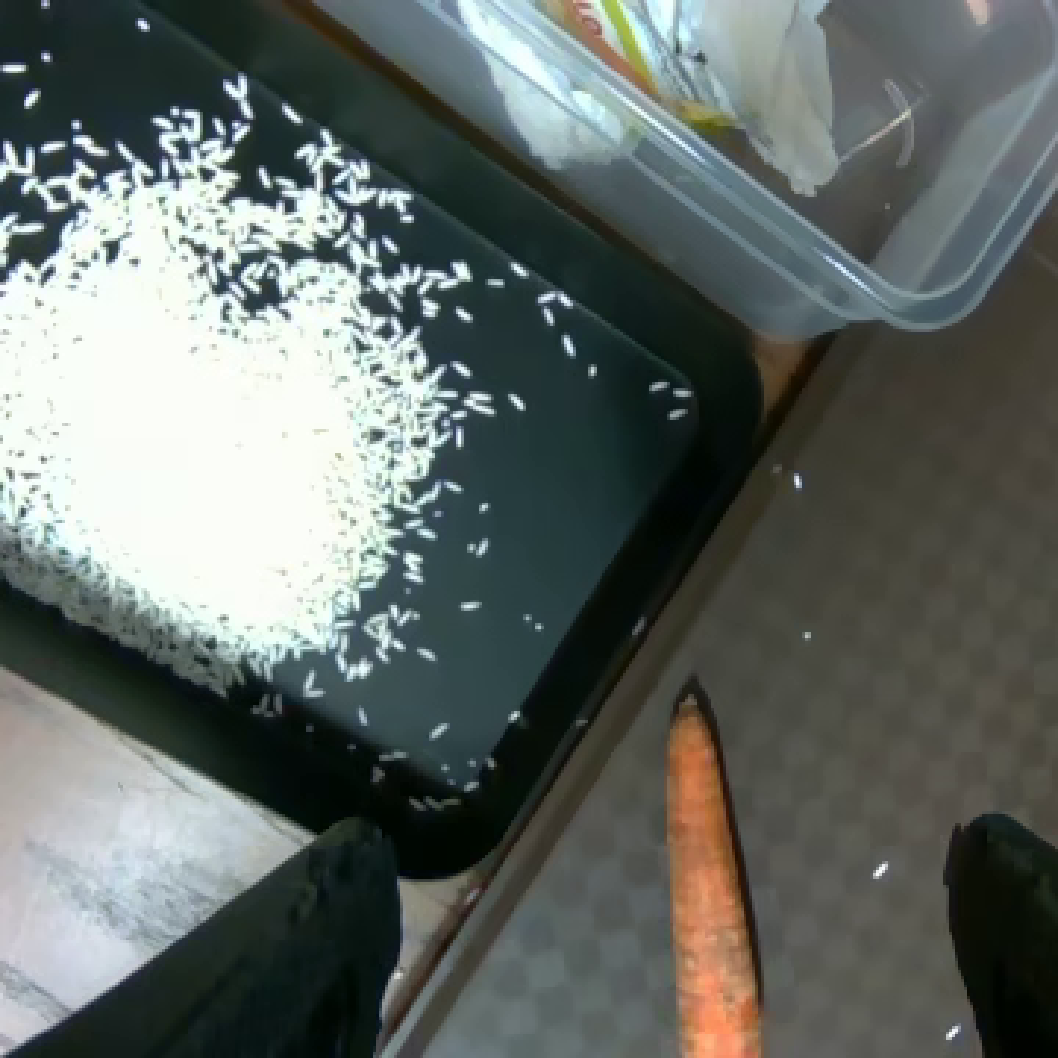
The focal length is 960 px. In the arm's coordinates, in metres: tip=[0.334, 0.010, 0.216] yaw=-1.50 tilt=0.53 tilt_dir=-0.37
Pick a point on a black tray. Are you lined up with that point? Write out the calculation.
Black tray: at (603, 474)
Where the gripper would land: (494, 642)
Error right in the image ≈ 0.035 m
Error up in the image ≈ 0.056 m
Image right, in the arm's axes = (cos(yaw), sin(yaw)) = (cos(-1.50), sin(-1.50)) = (0.071, -0.997)
Image up, in the arm's axes = (-sin(yaw), cos(yaw)) = (0.997, 0.071)
Move = error right × image right + error up × image up = 0.035 × (0.071, -0.997) + 0.056 × (0.997, 0.071) = (0.058, -0.031) m
Target = tip + move = (0.334, 0.010) + (0.058, -0.031) = (0.392, -0.021) m
Length of the move = √(0.058² + (-0.031)²) = 0.066 m
Lined up (within 0.02 m)? 0.066 ≥ 0.02, so no
